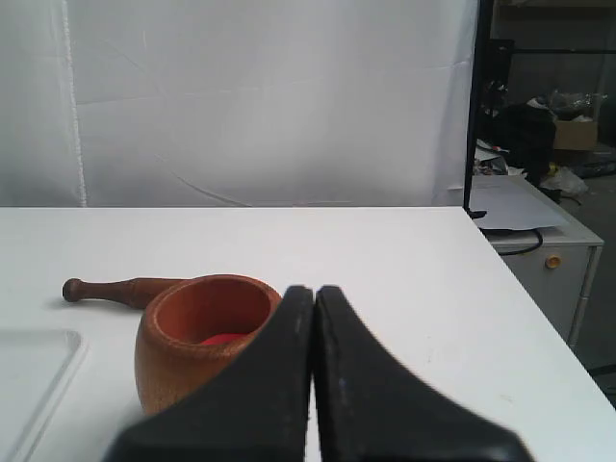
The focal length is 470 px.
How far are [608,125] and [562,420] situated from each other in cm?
354.3

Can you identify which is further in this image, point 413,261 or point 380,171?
point 380,171

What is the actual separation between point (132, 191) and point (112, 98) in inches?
6.24

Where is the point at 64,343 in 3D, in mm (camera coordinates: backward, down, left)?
(-456, 126, 231)

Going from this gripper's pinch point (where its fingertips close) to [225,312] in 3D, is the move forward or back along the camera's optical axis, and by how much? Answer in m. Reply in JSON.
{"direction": "forward", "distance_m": 0.235}

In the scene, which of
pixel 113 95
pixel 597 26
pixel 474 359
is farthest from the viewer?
pixel 597 26

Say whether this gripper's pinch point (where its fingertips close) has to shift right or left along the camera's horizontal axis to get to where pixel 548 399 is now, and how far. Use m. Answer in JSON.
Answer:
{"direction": "right", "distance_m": 0.193}

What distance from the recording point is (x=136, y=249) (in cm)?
62.9

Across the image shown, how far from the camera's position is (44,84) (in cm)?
73.4

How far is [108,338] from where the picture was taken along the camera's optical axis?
18.21 inches

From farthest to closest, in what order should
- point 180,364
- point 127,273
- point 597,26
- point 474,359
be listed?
point 597,26 > point 127,273 > point 474,359 > point 180,364

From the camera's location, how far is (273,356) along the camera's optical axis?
80 millimetres

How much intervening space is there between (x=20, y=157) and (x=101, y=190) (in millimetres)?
131

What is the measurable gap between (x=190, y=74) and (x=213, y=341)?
1.668ft

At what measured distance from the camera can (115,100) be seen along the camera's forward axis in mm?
761

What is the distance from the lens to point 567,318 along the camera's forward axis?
110.0 centimetres

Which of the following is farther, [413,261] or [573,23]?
[573,23]

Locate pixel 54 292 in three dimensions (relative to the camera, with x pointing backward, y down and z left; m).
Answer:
(-0.535, 0.091, 0.283)

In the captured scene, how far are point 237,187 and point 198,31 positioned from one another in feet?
0.832

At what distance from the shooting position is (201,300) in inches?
13.62

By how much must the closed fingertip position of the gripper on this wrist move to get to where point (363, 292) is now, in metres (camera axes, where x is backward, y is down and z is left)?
(-0.414, 0.058, -0.062)

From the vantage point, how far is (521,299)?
20.53 inches

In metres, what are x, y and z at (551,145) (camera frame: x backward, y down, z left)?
(-2.894, -0.394, -1.481)

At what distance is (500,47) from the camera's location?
9.830ft

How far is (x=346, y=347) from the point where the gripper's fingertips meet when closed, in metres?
0.037

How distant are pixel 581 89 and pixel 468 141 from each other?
306.9 centimetres
